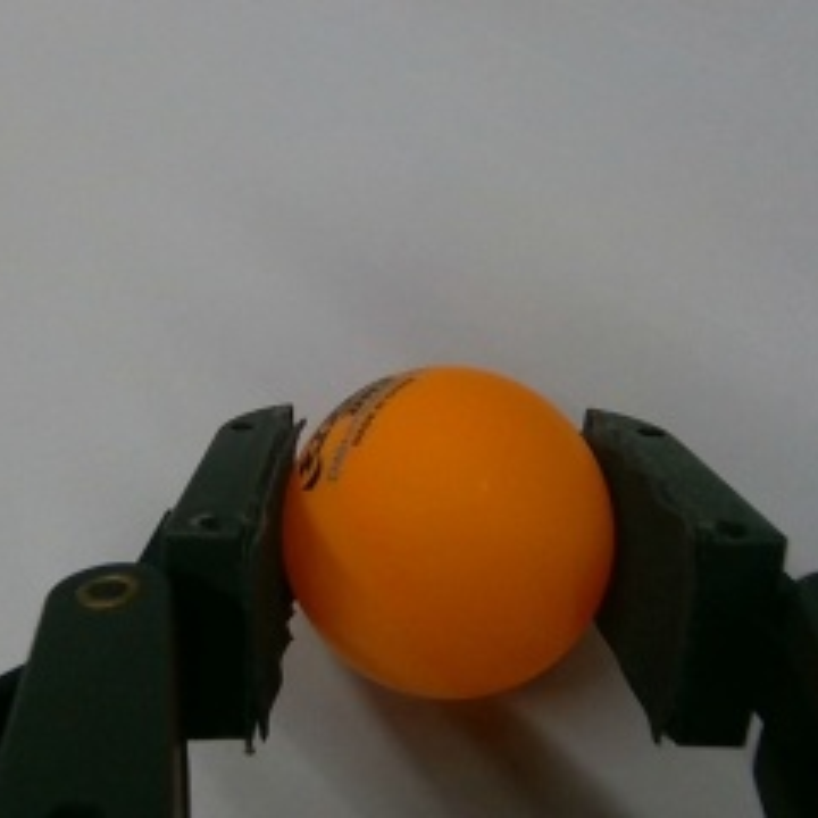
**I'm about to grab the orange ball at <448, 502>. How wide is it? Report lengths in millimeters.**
My estimate is 34 mm.

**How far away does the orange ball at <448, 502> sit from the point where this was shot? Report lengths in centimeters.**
Depth: 6.9 cm.

